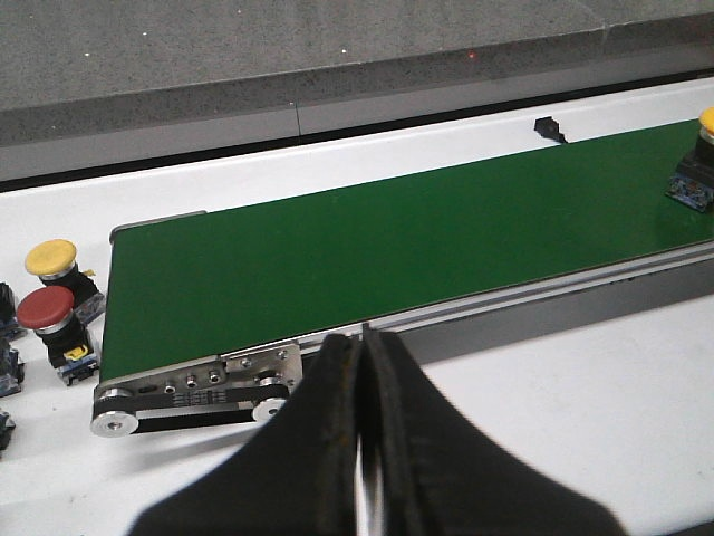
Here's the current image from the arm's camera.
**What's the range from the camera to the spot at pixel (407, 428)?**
About 79mm.

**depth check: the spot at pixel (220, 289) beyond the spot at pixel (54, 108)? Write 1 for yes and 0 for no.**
0

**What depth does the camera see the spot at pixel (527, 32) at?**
About 632mm.

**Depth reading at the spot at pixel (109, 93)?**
It's 568mm away.

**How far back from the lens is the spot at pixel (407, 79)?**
Estimated at 628mm.

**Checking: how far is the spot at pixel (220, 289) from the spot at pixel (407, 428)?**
approx 345mm

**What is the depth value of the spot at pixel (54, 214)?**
About 581mm from the camera.

